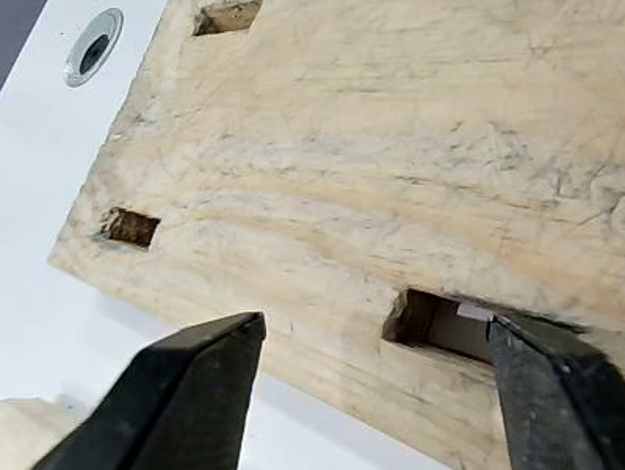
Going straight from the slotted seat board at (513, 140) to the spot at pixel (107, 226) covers 0.15m.
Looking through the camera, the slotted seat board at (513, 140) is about 0.10m away.
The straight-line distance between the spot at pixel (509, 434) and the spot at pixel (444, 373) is 0.02m.
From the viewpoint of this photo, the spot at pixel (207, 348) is 0.08m away.
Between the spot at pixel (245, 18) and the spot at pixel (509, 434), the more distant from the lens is the spot at pixel (245, 18).
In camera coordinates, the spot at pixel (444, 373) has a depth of 0.09m.
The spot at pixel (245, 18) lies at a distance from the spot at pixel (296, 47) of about 0.05m.
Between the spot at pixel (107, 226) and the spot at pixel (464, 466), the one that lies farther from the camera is the spot at pixel (107, 226).
